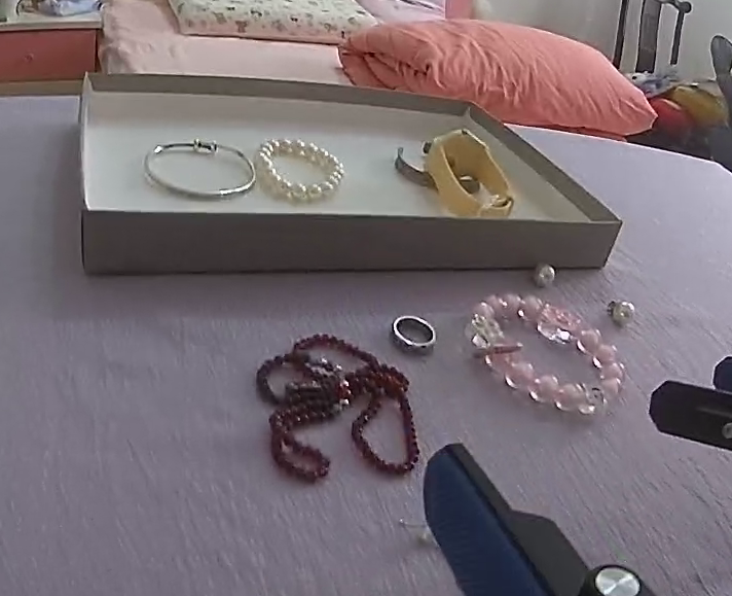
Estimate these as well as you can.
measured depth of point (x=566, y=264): 0.388 metres.
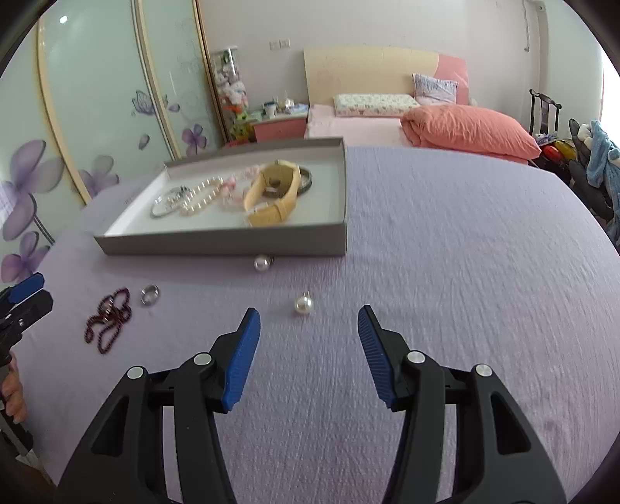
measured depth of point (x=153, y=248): 0.217 metres.
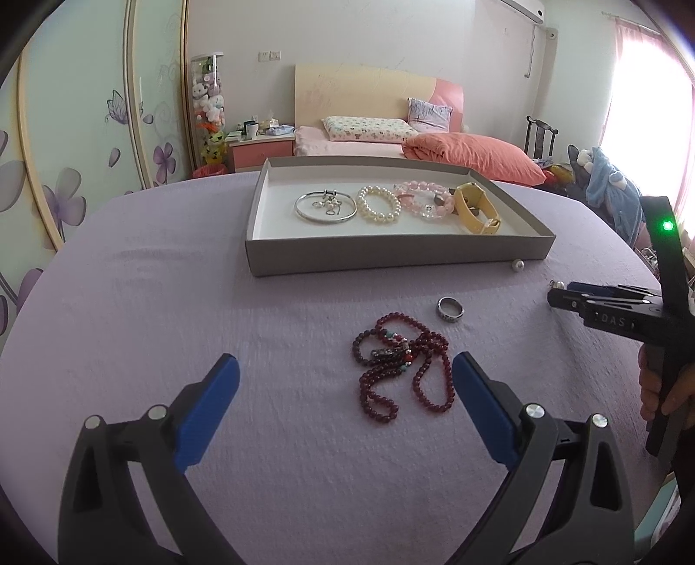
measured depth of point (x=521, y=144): 2.283 metres.
